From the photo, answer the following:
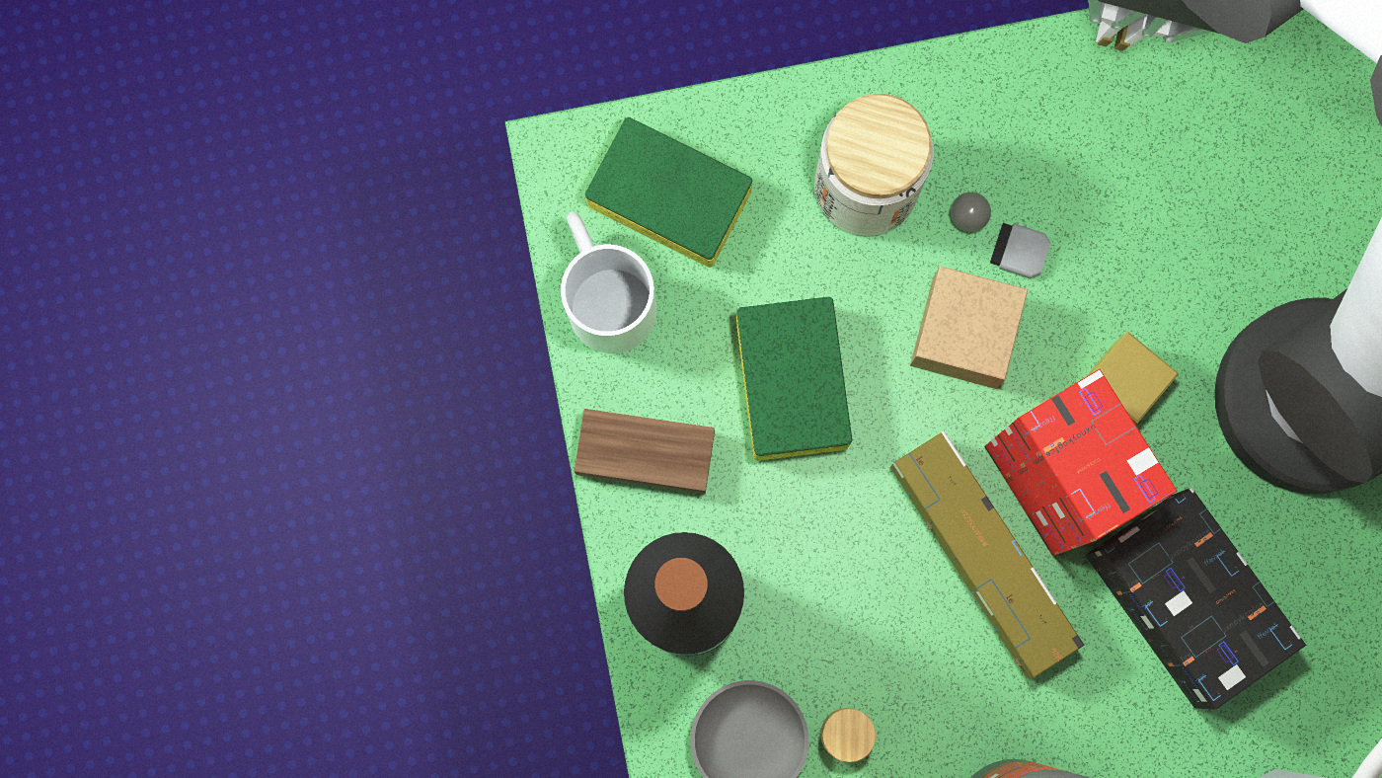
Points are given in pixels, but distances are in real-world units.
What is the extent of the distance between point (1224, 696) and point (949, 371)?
11.67 inches

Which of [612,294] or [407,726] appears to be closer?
[612,294]

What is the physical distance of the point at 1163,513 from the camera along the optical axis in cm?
134.0

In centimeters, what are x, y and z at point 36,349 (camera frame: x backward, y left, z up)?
(-228.7, 77.8, 4.7)

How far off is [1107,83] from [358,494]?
44.38 inches

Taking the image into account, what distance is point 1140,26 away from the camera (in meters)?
1.254

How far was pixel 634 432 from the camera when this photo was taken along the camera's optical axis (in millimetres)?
1389

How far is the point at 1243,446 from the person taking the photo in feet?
4.518

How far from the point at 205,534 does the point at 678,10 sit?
0.843 meters

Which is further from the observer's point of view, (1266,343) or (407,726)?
(407,726)

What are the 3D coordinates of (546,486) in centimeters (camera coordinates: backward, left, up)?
(-225.6, 16.9, -11.4)

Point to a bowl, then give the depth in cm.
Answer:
(749, 733), 137.8 cm

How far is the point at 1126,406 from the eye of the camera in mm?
1366

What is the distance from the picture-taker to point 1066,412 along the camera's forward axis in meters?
1.249

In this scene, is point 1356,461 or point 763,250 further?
point 763,250

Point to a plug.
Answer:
(1021, 250)

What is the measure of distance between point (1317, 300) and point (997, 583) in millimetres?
312

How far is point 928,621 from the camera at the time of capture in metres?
1.392

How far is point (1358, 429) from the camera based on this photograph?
120.1 centimetres
